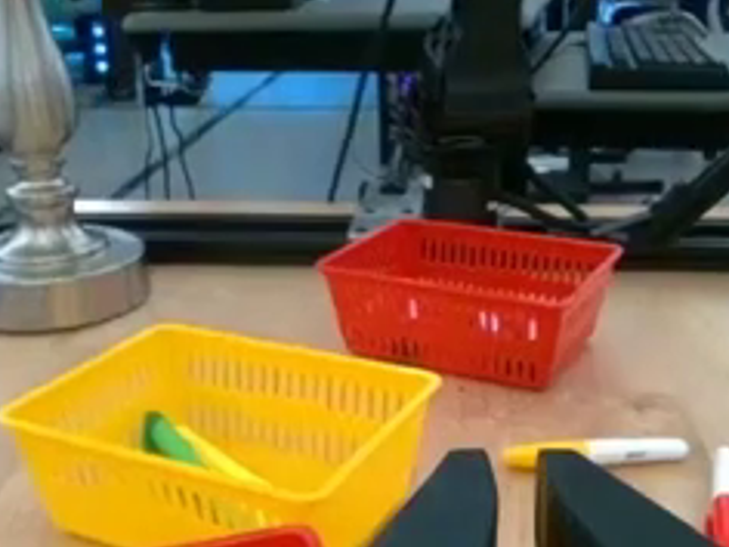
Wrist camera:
Comparing how far the spot at (196, 322) and the spot at (489, 403) are from the camera, the farther is the spot at (196, 322).
Seen from the camera, the spot at (54, 118) lies at a depth of 65 cm.
The camera sees the spot at (307, 341) at a depth of 62 cm.
